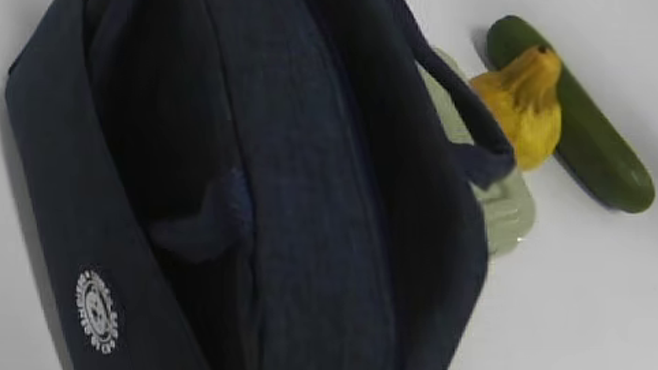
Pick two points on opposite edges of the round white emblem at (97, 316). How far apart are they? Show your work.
Physical size ≈ 3.7 cm
Edges: (83, 271), (110, 353)
Apparent size = √((110 - 83)² + (353 - 271)²) = 86 px
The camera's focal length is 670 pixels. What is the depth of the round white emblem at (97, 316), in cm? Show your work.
Depth = focal length · physical size / apparent size = 670 · 3.7 / 86 = 28.8 cm
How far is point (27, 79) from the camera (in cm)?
34.1
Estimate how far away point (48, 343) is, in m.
0.341
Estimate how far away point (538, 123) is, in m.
0.480
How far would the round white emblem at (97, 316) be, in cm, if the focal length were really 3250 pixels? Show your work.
Depth = focal length · physical size / apparent size = 3250 · 3.7 / 86 = 139.8 cm
